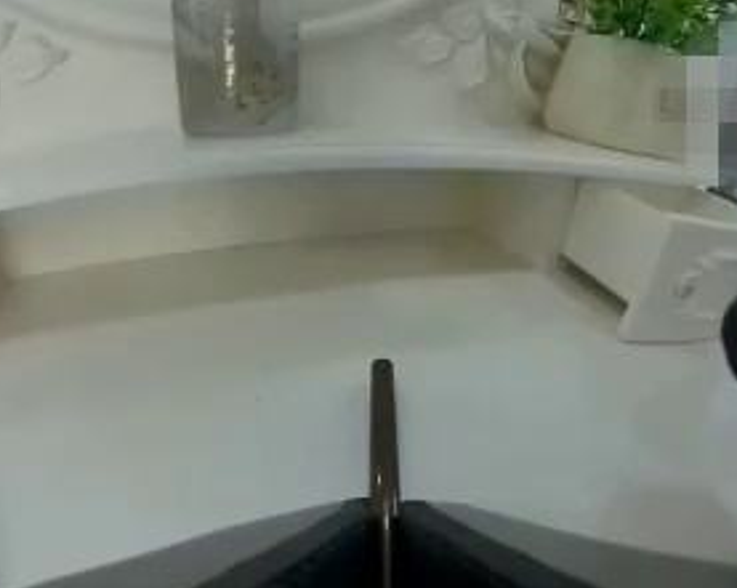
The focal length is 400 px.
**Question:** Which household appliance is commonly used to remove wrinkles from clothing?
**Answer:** A clothes iron.

**Question:** Order the tabletop at 118,416 and the point at 341,315 by distance to the camera: which is closest? Format: JSON
**Answer:** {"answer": "tabletop at 118,416"}

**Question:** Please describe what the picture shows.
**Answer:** A gripper holds a slender dark stick-like object above a white surface, behind which stand a raised shelf with a glass container and a potted green plant, and a small open drawer.

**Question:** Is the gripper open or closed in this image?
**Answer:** The gripper appears to be closed around a thin object.

**Question:** Is the thin dark makeup pencil at 384,427 more distant from the camera than 0.22 meters? Format: JSON
**Answer:** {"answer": false}

**Question:** Taking depth into account, what's the distance between the tabletop at 118,416 and the thin dark makeup pencil at 384,427, in m? Format: JSON
**Answer:** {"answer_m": 0.115}

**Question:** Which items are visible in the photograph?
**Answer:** The items in view are a gripper, a thin dark stick-like object, a white tabletop, a shelf, a glass container, a green plant in a pale pot, and a small open drawer.

